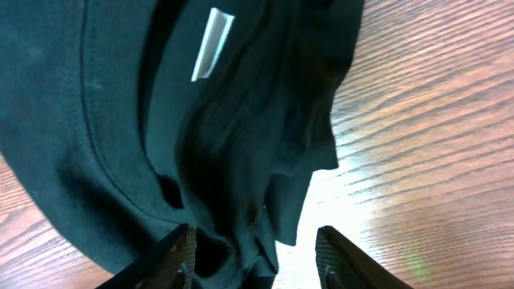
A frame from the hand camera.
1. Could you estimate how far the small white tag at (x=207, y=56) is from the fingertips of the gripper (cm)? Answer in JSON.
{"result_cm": 9.8}
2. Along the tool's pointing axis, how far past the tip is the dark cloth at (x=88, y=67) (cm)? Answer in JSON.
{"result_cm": 9.2}
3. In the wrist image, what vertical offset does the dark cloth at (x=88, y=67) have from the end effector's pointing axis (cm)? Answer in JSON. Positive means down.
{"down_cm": -4.7}
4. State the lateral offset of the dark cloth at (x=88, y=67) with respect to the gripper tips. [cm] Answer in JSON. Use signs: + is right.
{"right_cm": -10.3}
